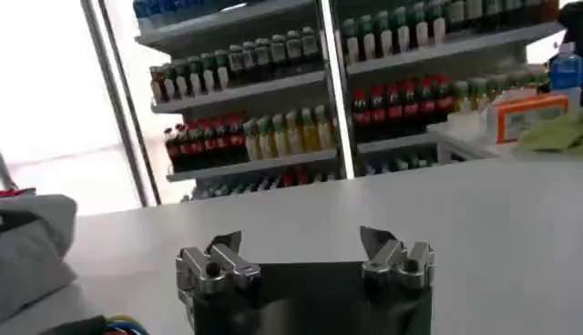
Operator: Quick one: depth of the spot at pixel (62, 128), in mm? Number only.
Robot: 2343
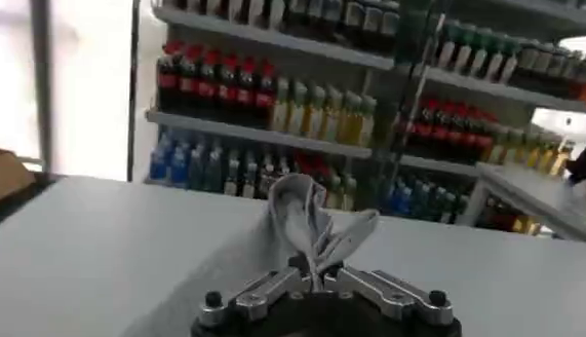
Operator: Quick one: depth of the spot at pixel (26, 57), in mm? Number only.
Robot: 1705
